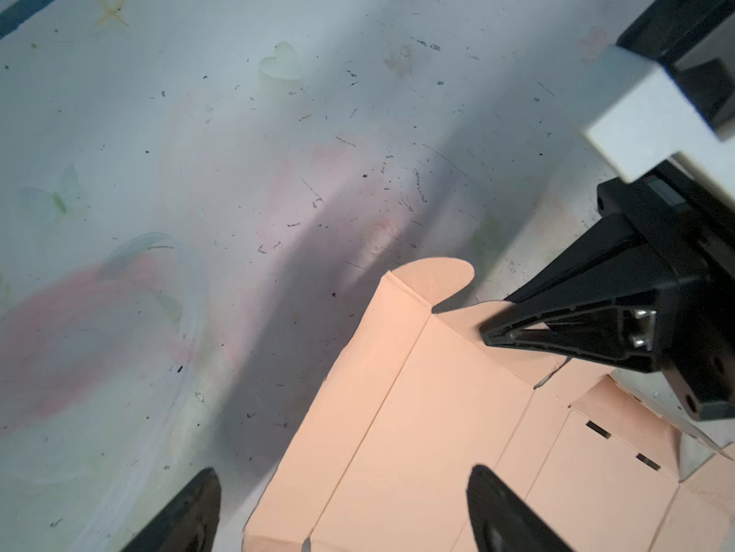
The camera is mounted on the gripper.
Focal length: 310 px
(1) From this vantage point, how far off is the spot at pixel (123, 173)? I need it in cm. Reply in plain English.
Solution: 22.6cm, roughly.
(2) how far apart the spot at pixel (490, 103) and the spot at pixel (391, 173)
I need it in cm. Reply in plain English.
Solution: Roughly 11.4cm in a straight line.
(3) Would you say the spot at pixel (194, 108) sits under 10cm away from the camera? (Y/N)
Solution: N
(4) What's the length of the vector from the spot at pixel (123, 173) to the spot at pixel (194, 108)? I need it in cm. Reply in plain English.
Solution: roughly 7.2cm
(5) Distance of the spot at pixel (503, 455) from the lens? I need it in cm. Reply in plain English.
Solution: Looks like 21.2cm.
